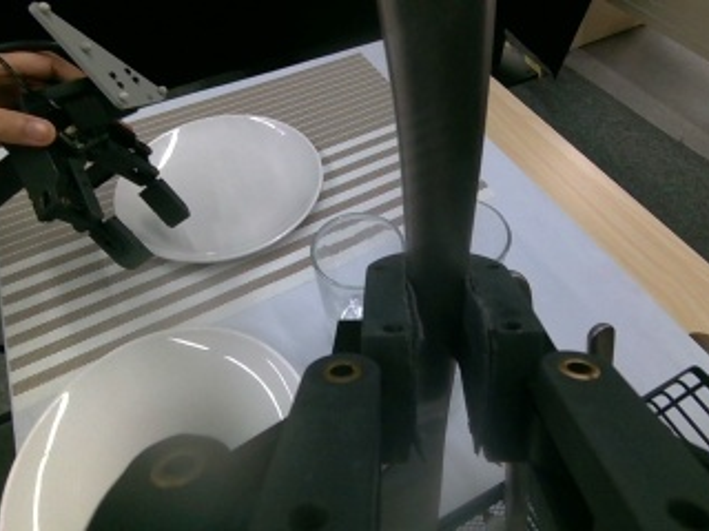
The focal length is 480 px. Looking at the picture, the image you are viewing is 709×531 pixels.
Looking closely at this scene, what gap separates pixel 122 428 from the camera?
359 mm

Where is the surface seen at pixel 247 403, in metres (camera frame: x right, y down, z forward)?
(-0.078, 0.102, 0.362)

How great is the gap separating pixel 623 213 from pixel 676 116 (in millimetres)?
1411

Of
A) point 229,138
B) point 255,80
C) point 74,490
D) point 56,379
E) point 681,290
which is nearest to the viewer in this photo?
point 74,490

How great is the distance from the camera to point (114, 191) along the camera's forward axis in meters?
0.51

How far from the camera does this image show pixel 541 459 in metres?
0.07

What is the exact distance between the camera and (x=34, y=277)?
0.45 metres

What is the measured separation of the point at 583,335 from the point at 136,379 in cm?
35.7

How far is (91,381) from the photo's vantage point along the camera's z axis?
1.207ft

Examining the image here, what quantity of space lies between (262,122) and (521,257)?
0.31 meters

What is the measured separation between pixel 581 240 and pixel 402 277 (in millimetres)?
410

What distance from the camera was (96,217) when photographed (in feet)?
1.13

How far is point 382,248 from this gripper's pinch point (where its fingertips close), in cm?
23.4

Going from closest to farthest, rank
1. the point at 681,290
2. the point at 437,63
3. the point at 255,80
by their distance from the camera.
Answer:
the point at 437,63, the point at 681,290, the point at 255,80

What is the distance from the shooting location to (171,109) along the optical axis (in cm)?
58.8

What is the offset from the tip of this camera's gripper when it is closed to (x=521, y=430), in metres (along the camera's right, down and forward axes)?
(0.010, 0.021, -0.034)

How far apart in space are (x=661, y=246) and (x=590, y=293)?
119 mm

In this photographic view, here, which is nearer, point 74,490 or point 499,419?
point 499,419

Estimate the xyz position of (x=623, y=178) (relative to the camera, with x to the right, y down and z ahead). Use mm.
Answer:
(817, -266, 1395)

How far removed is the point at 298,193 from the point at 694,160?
1.49 meters

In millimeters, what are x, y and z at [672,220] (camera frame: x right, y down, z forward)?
(900, -129, 1289)

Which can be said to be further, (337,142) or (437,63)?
(337,142)

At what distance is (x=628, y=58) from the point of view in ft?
5.75

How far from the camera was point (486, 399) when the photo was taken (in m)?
0.08

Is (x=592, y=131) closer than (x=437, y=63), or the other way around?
(x=437, y=63)

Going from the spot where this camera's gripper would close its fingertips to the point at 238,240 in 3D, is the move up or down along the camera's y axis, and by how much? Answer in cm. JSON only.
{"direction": "up", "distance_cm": 3.0}

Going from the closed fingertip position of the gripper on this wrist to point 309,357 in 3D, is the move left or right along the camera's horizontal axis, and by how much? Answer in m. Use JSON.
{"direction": "left", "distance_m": 0.053}
